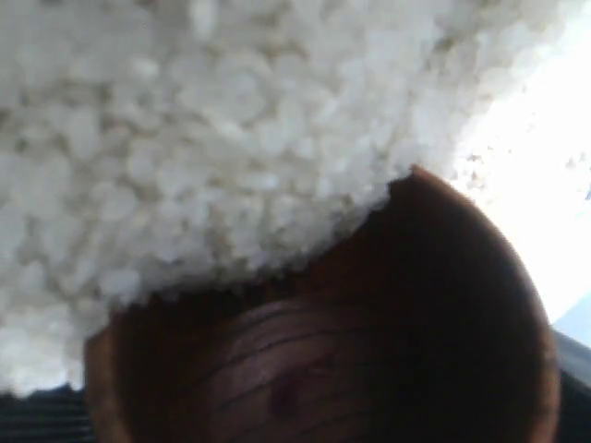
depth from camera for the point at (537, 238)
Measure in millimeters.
223 mm.
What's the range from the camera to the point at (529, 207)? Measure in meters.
0.191 m.
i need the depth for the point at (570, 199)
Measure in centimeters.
20.6 cm.
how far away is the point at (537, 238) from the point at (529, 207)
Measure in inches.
1.6 in.
